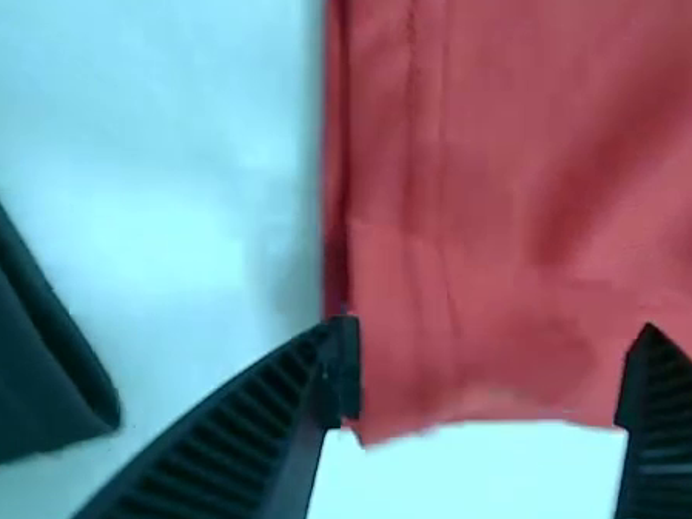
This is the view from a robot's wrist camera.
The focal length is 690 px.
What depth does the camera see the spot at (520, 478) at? 7.5 inches
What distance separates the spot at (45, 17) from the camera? 5.3 inches
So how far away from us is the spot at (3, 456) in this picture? 6.7 inches
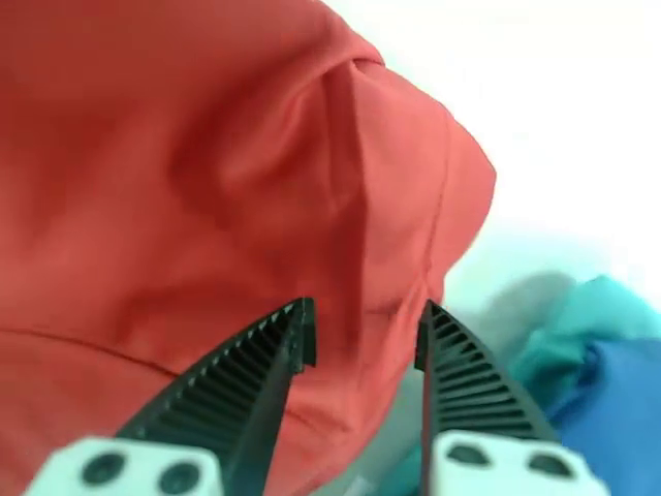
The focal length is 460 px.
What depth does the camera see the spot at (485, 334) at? 6.8 inches
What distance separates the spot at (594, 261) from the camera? 6.9 inches
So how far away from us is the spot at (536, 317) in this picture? 6.9 inches
